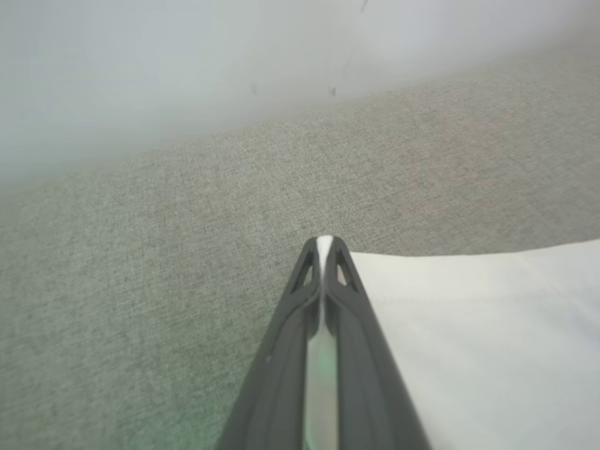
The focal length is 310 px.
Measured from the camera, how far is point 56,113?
262 mm

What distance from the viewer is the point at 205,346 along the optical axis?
0.338 feet

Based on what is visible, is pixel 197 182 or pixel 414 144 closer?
pixel 197 182

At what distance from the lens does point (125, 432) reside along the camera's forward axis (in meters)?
0.088

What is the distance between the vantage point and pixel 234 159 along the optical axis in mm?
167

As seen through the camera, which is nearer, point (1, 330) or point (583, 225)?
point (1, 330)

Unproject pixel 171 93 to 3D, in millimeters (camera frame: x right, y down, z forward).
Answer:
(-116, -120, 284)

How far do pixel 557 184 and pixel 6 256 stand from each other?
0.895 ft

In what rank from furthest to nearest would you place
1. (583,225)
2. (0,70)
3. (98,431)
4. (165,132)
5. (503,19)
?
(503,19) → (165,132) → (0,70) → (583,225) → (98,431)

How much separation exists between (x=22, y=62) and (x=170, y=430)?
28.3 cm

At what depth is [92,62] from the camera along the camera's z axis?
24.6 centimetres

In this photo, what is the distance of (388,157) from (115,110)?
0.248m

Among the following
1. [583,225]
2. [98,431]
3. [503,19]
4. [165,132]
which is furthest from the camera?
[503,19]

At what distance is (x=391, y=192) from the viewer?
6.02 inches

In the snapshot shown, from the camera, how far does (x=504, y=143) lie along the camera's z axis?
0.181 m

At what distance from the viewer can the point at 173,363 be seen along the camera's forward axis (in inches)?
3.94

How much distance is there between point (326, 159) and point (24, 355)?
0.151 m

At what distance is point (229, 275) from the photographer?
0.120 m

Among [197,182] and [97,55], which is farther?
[97,55]

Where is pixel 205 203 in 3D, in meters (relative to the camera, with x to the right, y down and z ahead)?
(-0.044, -0.010, 0.145)

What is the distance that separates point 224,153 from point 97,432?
5.19 inches

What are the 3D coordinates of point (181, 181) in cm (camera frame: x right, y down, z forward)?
(-5.9, -2.2, 15.5)

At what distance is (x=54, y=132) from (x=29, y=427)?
26.6 centimetres
